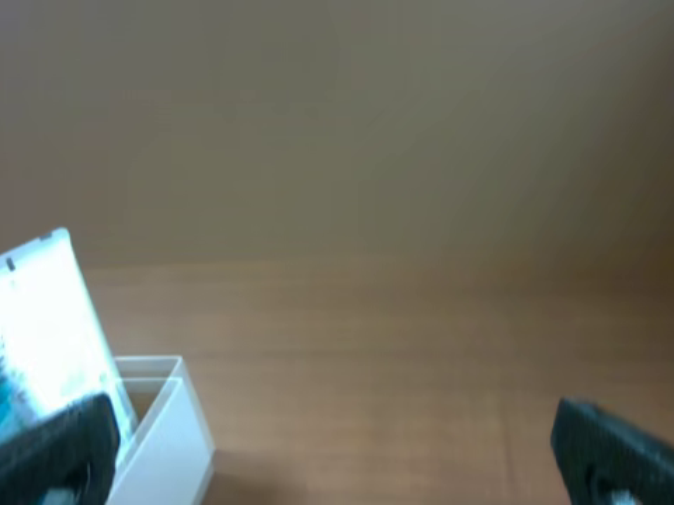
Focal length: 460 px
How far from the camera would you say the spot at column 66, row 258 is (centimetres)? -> About 29.8 cm from the camera.
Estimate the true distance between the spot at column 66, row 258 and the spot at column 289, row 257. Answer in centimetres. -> Straight line: 40.6 cm.
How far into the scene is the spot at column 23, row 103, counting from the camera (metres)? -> Approximately 0.620 m.
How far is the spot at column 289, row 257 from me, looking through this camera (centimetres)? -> 69.0 cm, roughly.
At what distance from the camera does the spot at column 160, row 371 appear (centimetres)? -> About 34.7 cm.
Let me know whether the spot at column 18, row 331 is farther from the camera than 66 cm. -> no
